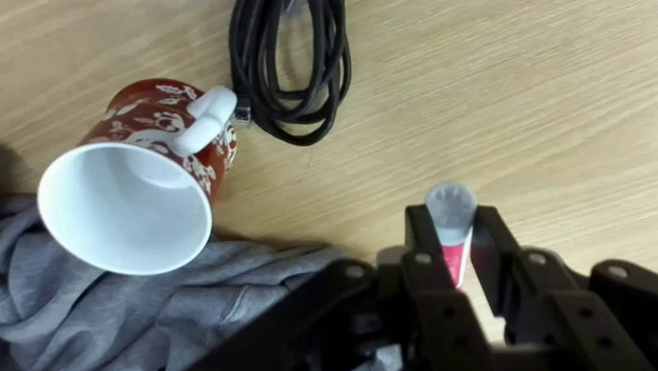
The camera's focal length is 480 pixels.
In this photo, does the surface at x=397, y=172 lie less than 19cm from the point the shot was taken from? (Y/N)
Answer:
N
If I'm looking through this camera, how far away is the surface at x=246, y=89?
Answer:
30.1cm
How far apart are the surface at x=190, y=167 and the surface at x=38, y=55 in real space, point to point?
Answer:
14.1cm
